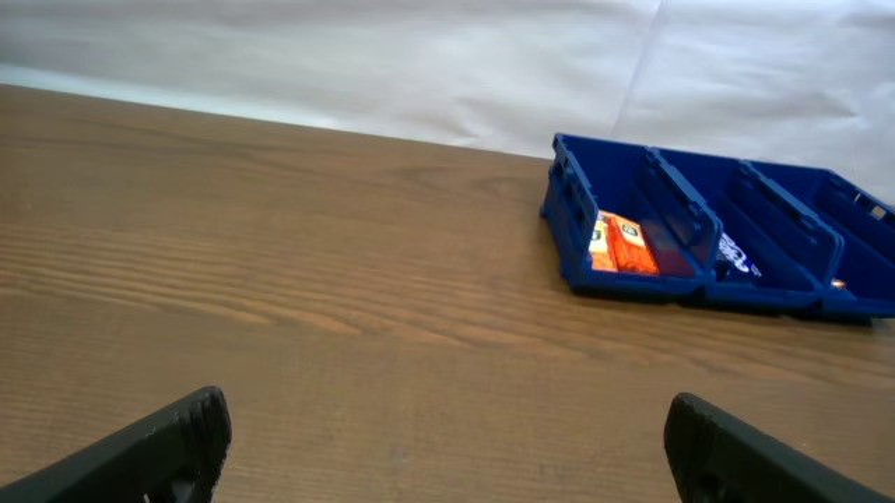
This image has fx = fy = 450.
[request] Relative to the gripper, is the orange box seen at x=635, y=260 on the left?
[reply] No
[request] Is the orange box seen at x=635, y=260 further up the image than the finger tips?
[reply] Yes
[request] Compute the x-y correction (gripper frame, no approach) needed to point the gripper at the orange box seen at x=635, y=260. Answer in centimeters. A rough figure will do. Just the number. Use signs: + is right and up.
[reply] [15, -11]
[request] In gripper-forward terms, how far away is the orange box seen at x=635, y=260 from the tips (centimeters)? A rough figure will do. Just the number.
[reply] 28
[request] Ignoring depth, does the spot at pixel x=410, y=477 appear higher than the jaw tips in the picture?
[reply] No
